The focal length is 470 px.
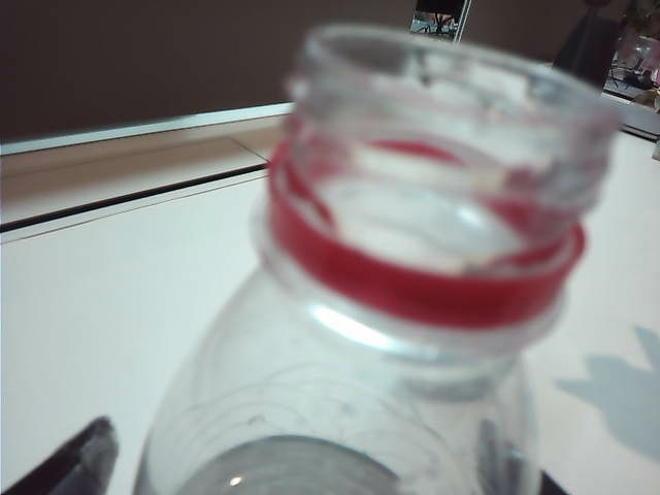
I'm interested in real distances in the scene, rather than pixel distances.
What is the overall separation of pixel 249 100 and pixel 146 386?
1.571 feet

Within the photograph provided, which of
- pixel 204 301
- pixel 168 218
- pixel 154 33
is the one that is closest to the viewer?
pixel 204 301

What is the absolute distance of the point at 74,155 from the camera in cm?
50.7

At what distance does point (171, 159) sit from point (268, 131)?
170mm

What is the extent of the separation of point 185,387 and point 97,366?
56mm

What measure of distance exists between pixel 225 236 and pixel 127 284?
100 millimetres

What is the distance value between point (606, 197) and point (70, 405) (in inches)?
26.89

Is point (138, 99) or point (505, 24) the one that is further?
point (505, 24)

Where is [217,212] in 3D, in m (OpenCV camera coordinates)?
(-0.119, -0.035, 0.457)

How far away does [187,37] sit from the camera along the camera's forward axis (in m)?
0.541

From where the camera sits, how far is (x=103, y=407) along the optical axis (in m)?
0.263

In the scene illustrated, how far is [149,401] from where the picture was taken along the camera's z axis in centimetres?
27.1

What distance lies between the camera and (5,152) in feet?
1.571

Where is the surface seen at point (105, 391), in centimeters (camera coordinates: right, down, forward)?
(-13.5, 8.2, 27.2)

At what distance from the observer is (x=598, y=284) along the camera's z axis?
1.512ft

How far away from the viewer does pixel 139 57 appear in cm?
51.5

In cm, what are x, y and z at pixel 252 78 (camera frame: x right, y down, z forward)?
(-11.8, -23.3, 64.2)

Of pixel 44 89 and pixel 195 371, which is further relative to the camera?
pixel 44 89

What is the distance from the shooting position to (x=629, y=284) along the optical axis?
1.544 ft

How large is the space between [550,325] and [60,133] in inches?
20.61

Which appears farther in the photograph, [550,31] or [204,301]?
[550,31]

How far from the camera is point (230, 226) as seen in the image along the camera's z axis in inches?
17.38

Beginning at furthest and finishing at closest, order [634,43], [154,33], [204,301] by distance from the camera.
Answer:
[634,43] → [154,33] → [204,301]
